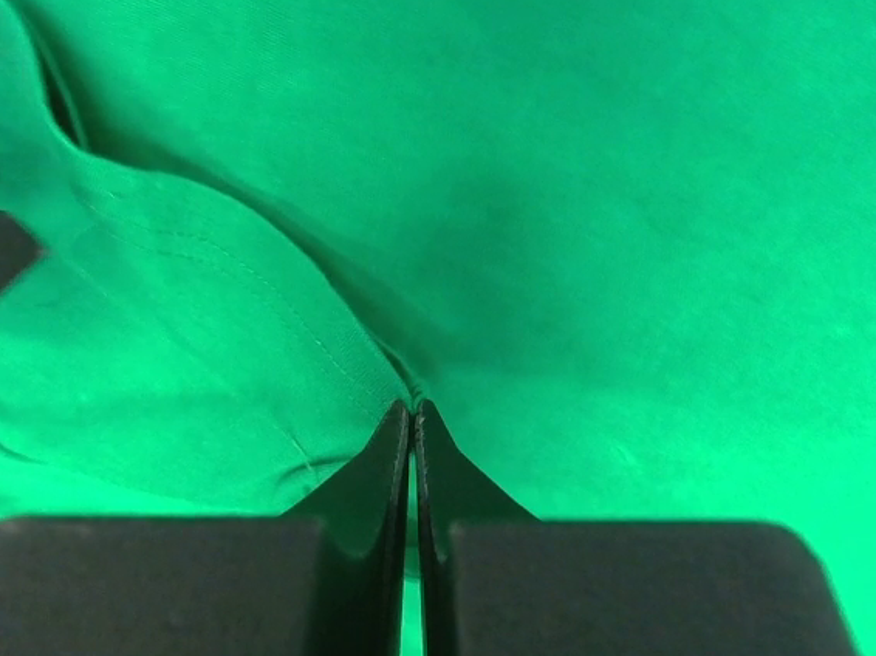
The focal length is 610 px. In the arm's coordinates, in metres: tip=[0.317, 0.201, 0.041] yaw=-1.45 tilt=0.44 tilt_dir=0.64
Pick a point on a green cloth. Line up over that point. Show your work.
Green cloth: pixel (588, 205)
Spot straight below the gripper: (434, 363)
Offset right in the picture ≈ 0.036 m
Offset up in the picture ≈ 0.048 m
Picture right, in the arm's axes = (cos(yaw), sin(yaw)) = (cos(-1.45), sin(-1.45)) = (0.121, -0.993)
Picture up, in the arm's axes = (-sin(yaw), cos(yaw)) = (0.993, 0.121)
Move = offset right × picture right + offset up × picture up = 0.036 × (0.121, -0.993) + 0.048 × (0.993, 0.121) = (0.052, -0.030) m
Goal = tip + move = (0.317, 0.201) + (0.052, -0.030) = (0.369, 0.171) m
Length of the move = √(0.052² + (-0.030)²) = 0.060 m
Lined up to begin with (within 0.02 m)? 0.060 ≥ 0.02, so no
